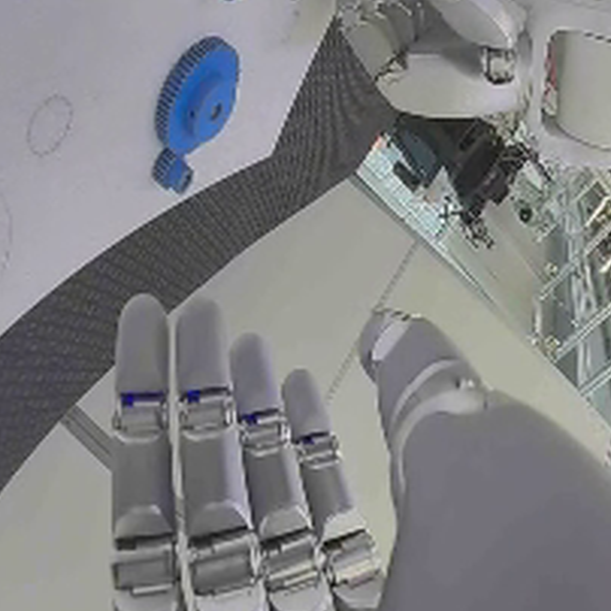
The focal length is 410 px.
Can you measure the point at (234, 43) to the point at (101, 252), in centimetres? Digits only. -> 13.9
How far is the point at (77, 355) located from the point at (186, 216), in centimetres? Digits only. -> 13.1
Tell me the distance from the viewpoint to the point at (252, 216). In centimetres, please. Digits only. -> 53.3
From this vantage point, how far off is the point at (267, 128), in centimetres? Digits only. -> 40.5
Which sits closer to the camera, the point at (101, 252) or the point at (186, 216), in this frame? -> point at (101, 252)
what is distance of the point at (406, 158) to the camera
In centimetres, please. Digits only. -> 218.5
